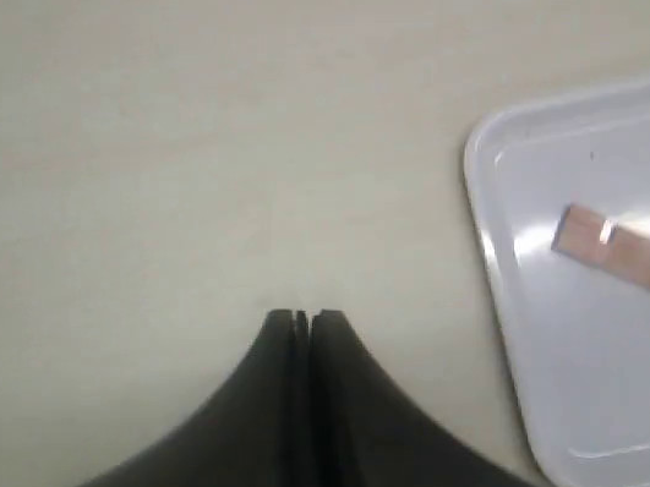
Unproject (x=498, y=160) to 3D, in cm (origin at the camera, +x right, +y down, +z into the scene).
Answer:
(9.5, -4.5, 33.1)

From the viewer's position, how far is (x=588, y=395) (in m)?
0.311

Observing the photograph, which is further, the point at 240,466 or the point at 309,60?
the point at 309,60

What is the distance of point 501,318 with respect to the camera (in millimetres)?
317

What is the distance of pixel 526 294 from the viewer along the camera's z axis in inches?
12.60

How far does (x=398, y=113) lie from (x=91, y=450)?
0.246m

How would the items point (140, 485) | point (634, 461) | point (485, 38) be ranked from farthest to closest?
point (485, 38) → point (634, 461) → point (140, 485)

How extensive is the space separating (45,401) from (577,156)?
0.315m

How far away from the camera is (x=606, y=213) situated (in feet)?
1.061

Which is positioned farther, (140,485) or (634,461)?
(634,461)

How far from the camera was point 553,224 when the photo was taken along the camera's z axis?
324 mm

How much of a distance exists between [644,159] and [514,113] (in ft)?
0.235

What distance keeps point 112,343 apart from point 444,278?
0.184 metres

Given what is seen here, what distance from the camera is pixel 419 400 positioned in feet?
1.033

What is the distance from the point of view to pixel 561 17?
338 millimetres

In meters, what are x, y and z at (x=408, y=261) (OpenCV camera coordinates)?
(0.045, 0.010, 0.326)

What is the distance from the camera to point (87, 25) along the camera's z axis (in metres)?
0.358

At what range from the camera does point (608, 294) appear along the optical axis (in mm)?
318

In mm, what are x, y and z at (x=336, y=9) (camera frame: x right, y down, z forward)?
(6, -137, 349)

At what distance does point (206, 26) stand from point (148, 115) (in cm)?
6.3

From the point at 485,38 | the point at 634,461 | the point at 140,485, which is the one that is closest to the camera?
the point at 140,485

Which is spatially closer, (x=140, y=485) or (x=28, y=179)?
(x=140, y=485)

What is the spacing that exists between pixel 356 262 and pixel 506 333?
0.279 ft
